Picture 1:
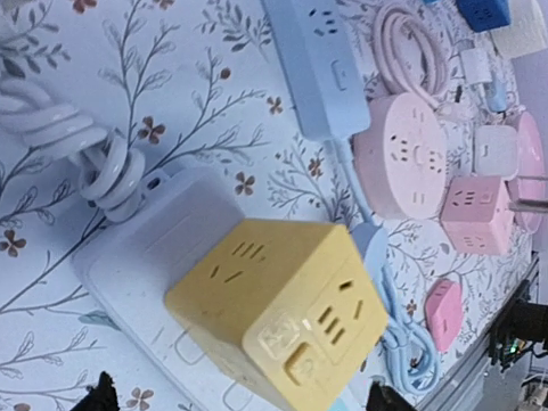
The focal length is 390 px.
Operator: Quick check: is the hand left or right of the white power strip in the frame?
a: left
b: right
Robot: b
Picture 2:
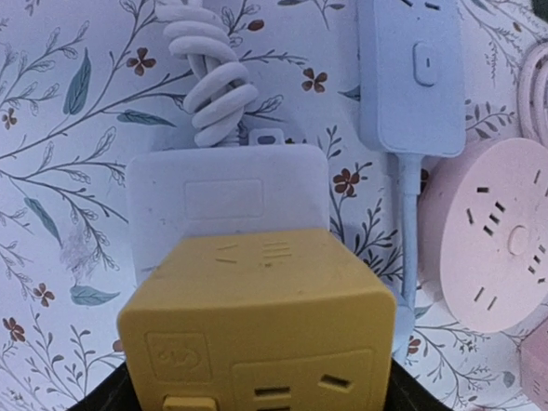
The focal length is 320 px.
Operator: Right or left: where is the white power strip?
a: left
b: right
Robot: a
